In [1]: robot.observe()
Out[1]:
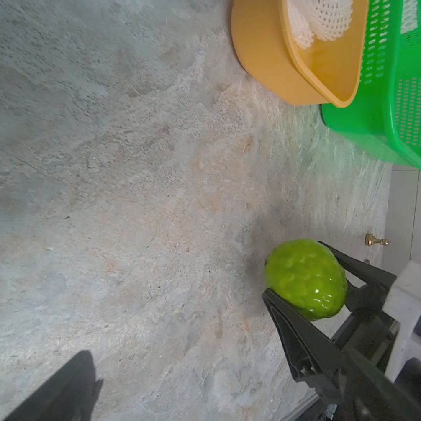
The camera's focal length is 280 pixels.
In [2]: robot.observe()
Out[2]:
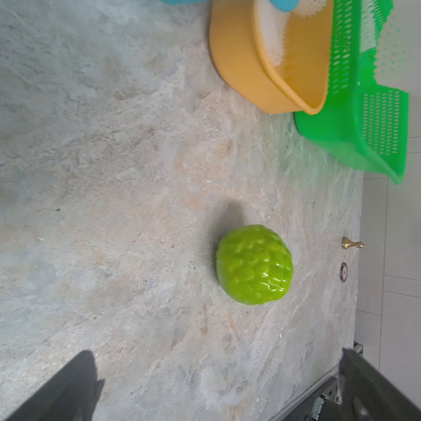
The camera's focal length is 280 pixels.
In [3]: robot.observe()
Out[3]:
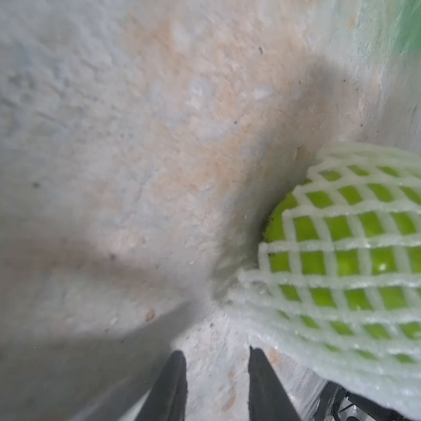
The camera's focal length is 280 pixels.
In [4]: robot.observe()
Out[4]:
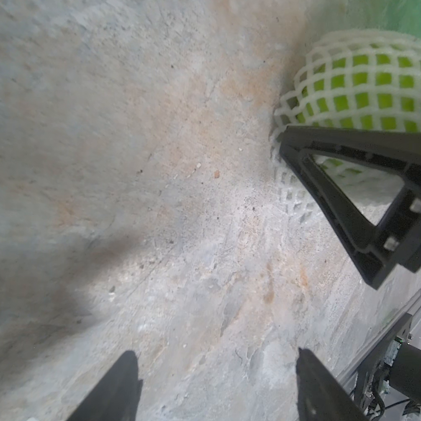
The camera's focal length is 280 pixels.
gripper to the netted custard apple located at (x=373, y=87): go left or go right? right
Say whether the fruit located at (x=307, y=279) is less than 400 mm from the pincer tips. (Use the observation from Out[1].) Yep
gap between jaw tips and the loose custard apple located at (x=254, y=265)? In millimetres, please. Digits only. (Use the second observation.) 155
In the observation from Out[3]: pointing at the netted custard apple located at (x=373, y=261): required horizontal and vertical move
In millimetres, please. right 43, up 37
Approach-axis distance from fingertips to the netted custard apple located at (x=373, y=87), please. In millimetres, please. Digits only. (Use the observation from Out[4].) 77
